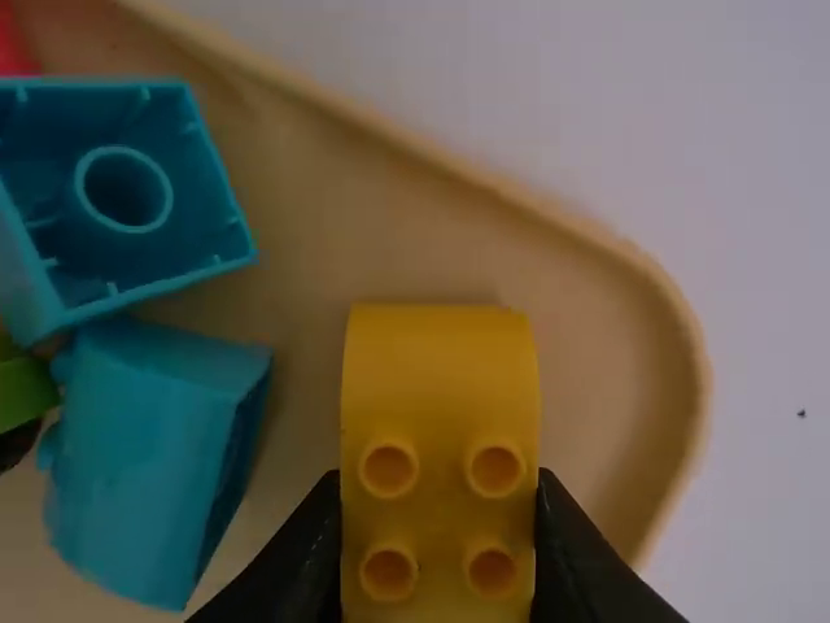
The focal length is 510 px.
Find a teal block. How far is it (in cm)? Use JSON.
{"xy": [235, 253], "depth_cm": 8.6}
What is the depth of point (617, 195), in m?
0.105
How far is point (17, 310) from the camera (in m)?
0.072
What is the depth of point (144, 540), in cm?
8.0
